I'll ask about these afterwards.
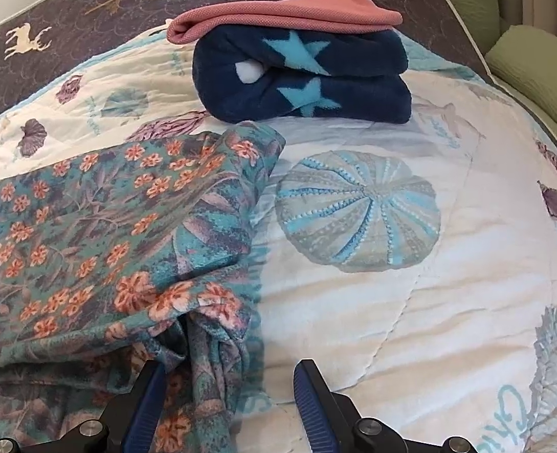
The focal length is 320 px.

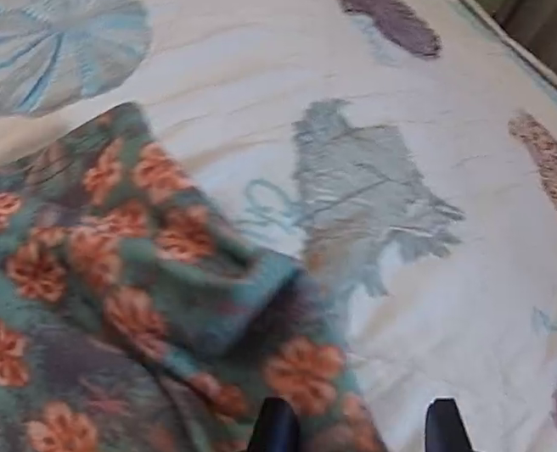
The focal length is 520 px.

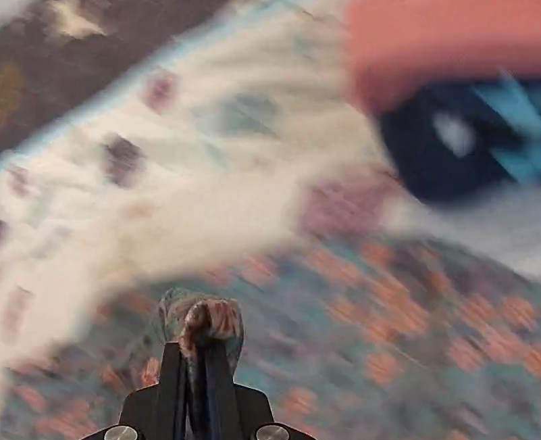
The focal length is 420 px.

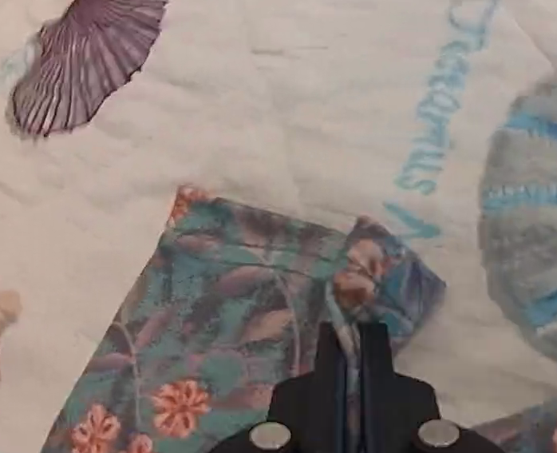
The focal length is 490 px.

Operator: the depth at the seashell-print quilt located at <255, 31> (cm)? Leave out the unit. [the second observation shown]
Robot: 29.1
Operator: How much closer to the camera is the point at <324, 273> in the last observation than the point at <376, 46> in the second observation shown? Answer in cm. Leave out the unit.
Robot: 22.8
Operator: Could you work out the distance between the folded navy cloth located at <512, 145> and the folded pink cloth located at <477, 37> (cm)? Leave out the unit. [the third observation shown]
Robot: 7.0
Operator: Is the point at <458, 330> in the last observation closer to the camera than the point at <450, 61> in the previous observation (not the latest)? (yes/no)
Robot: Yes
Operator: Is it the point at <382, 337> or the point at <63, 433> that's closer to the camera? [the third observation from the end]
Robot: point at <63, 433>
